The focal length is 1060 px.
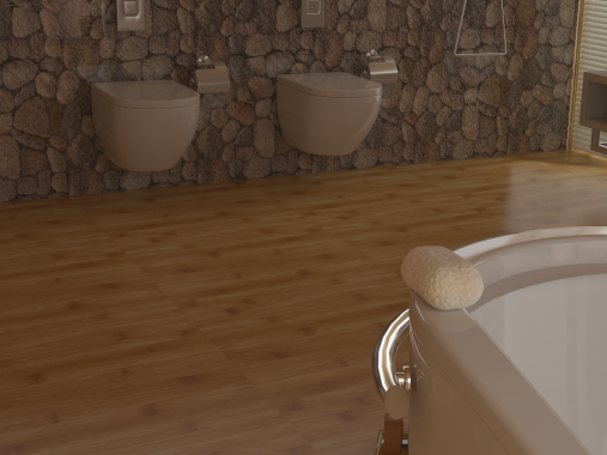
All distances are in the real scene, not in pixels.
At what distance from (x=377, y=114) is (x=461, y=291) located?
3.34 metres

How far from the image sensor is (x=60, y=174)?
480 centimetres

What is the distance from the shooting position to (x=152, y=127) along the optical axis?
4.41 m

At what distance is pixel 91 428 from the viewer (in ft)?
9.09

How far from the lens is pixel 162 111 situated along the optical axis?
438 centimetres

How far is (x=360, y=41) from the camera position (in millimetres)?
5244

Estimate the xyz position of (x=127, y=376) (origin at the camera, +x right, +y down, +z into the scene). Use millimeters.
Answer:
(-494, 421, 3065)

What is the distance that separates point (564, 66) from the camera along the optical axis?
5.82 meters

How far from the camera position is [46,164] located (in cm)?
476

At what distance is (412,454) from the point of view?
1.77m

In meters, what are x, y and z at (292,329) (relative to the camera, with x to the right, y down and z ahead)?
(-0.03, 0.33, 3.40)

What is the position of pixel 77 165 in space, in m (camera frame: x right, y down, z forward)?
(-1.00, -0.27, 4.82)

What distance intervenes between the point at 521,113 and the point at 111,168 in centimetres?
227

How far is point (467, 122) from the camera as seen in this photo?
18.5 feet

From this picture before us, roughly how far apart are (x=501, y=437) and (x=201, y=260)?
2.67m

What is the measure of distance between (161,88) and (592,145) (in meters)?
2.09

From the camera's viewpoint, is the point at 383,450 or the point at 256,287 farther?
the point at 256,287

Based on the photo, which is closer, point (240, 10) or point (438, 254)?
point (438, 254)

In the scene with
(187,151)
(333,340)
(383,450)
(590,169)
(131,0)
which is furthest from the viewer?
(590,169)

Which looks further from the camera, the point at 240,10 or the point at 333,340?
the point at 240,10

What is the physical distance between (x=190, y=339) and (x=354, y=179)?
2.12 metres

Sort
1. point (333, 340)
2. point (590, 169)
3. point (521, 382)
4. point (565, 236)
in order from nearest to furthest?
point (521, 382), point (565, 236), point (333, 340), point (590, 169)

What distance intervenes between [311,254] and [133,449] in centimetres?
159
